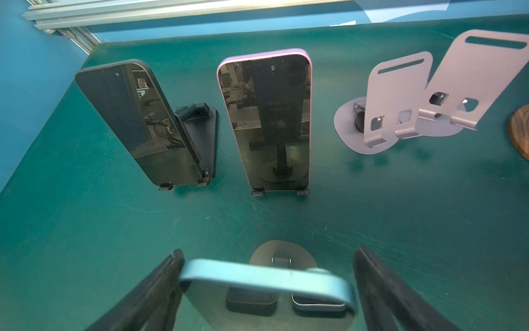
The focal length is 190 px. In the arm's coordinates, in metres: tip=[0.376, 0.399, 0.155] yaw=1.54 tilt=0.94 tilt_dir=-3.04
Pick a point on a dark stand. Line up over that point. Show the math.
Dark stand: at (281, 249)
Spot straight below the gripper: (263, 258)
Offset right in the image ≈ -0.004 m
Offset up in the image ≈ 0.005 m
Image right, in the arm's axes = (cos(yaw), sin(yaw)) = (cos(1.54), sin(1.54)) = (0.031, 1.000)
Image up, in the arm's axes = (-sin(yaw), cos(yaw)) = (-1.000, 0.031)
Move = offset right × image right + offset up × image up = -0.004 × (0.031, 1.000) + 0.005 × (-1.000, 0.031) = (-0.005, -0.004) m
New position = tip + move = (0.376, 0.399) + (-0.005, -0.004) = (0.371, 0.395) m
Distance to move = √((-0.005)² + (-0.004)²) = 0.006 m
Already lined up (within 0.02 m)? 0.006 < 0.02, so yes
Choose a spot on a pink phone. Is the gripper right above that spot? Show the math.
Pink phone: at (266, 120)
Spot straight below the gripper: (263, 258)
Offset right in the image ≈ -0.003 m
Offset up in the image ≈ 0.099 m
Image right, in the arm's axes = (cos(yaw), sin(yaw)) = (cos(1.54), sin(1.54)) = (0.031, 1.000)
Image up, in the arm's axes = (-sin(yaw), cos(yaw)) = (-1.000, 0.031)
Move = offset right × image right + offset up × image up = -0.003 × (0.031, 1.000) + 0.099 × (-1.000, 0.031) = (-0.099, 0.000) m
New position = tip + move = (0.376, 0.399) + (-0.099, 0.000) = (0.277, 0.399) m
Distance to move = √((-0.099)² + 0.000²) = 0.099 m
Lined up (within 0.02 m)? 0.099 ≥ 0.02, so no
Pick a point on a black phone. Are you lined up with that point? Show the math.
Black phone: at (140, 123)
Spot straight below the gripper: (263, 258)
Offset right in the image ≈ -0.135 m
Offset up in the image ≈ 0.114 m
Image right, in the arm's axes = (cos(yaw), sin(yaw)) = (cos(1.54), sin(1.54)) = (0.031, 1.000)
Image up, in the arm's axes = (-sin(yaw), cos(yaw)) = (-1.000, 0.031)
Move = offset right × image right + offset up × image up = -0.135 × (0.031, 1.000) + 0.114 × (-1.000, 0.031) = (-0.118, -0.131) m
New position = tip + move = (0.376, 0.399) + (-0.118, -0.131) = (0.258, 0.268) m
Distance to move = √((-0.118)² + (-0.131)²) = 0.176 m
Lined up (within 0.02 m)? 0.176 ≥ 0.02, so no
